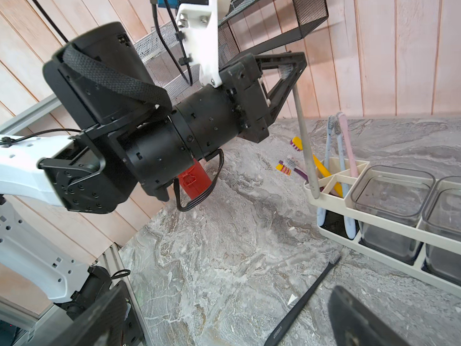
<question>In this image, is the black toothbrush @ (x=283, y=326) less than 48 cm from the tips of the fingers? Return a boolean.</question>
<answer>True</answer>
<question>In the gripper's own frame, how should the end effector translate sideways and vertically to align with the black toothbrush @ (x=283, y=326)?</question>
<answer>Right by 8.3 cm, down by 24.5 cm</answer>
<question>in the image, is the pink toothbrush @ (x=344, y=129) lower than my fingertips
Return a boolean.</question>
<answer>False</answer>
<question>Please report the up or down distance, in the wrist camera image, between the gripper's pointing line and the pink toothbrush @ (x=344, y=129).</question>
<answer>Up by 0.7 cm</answer>
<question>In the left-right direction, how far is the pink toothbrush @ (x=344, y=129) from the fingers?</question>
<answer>Right by 17.8 cm</answer>
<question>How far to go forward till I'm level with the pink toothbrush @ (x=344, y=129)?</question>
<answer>26.5 cm</answer>
